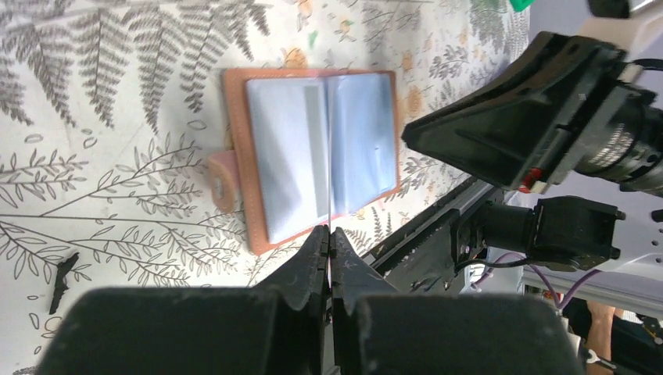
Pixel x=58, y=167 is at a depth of 5.0 inches.
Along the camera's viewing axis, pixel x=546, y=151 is 8.4 inches out.
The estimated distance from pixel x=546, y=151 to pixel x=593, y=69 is 2.0 inches.
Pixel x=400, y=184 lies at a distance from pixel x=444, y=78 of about 5.5 inches.
